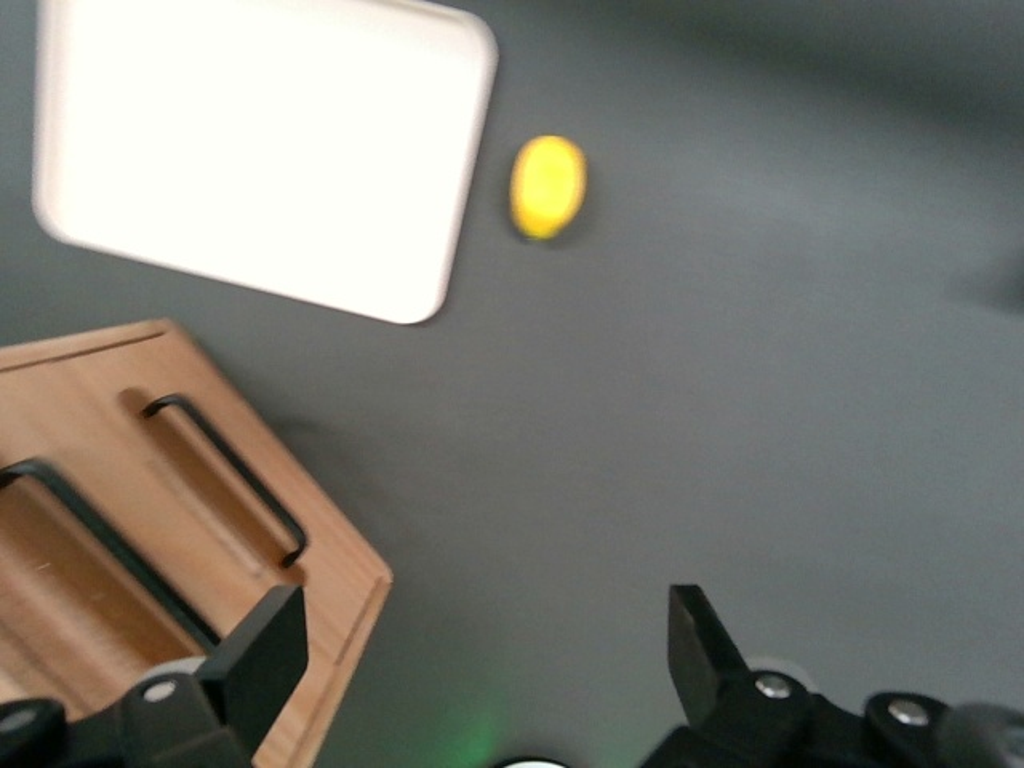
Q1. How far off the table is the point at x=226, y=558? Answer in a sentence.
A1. Measured up from the table, the point at x=226, y=558 is at 17.2 cm.

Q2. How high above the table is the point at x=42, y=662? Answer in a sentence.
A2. Measured up from the table, the point at x=42, y=662 is at 32.2 cm.

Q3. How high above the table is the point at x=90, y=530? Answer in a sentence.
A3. Measured up from the table, the point at x=90, y=530 is at 27.0 cm.

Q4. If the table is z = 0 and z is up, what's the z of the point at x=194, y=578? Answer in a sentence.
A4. Relative to the table, the height of the point at x=194, y=578 is 21.0 cm.

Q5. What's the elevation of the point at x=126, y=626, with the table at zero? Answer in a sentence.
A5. Relative to the table, the height of the point at x=126, y=626 is 27.9 cm.

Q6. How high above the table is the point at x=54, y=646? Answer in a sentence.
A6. Measured up from the table, the point at x=54, y=646 is at 31.3 cm.

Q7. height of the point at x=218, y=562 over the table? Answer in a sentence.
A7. Measured up from the table, the point at x=218, y=562 is at 18.2 cm.

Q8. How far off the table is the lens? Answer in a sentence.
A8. The camera is 57.7 cm above the table.

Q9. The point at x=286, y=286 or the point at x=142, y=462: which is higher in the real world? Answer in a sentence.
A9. The one that's higher is the point at x=142, y=462.

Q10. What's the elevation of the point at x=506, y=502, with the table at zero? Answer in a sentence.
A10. The point at x=506, y=502 is 0.0 cm above the table.

